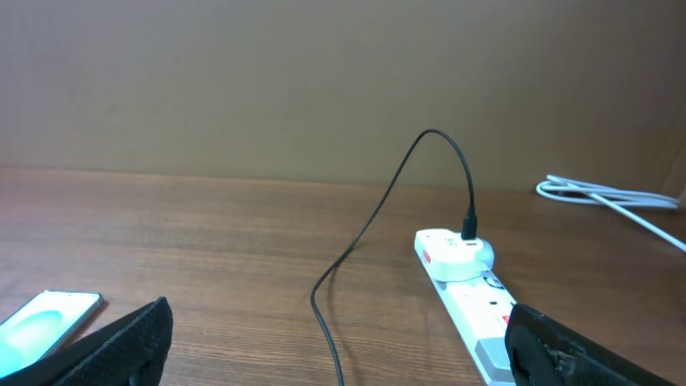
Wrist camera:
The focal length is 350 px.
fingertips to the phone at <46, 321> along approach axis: 6.6 in
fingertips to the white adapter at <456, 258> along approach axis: 8.6 in
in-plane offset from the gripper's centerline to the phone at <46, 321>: left: 10.8 in and down: 6.8 in
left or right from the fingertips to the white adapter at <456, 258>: right
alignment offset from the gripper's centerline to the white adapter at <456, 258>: right: 4.5 in and down: 5.3 in
